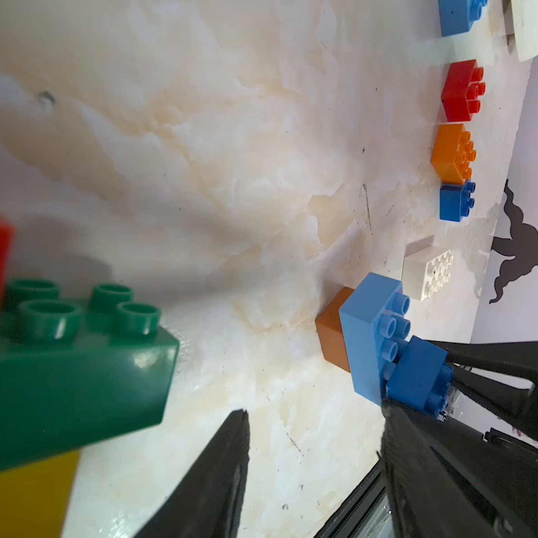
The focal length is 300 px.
Q: Regarding the picture, is the orange-brown brick at x=454, y=154 down or up from the blue brick at x=377, y=327?
A: Up
Q: Relative to the camera, is the blue brick at x=377, y=327 closer or farther than the orange-brown brick at x=454, y=154?
A: Closer
Q: Would the robot find the blue brick at x=377, y=327 narrow enough for its fingers, which open to 1.5cm? True or false?
A: False
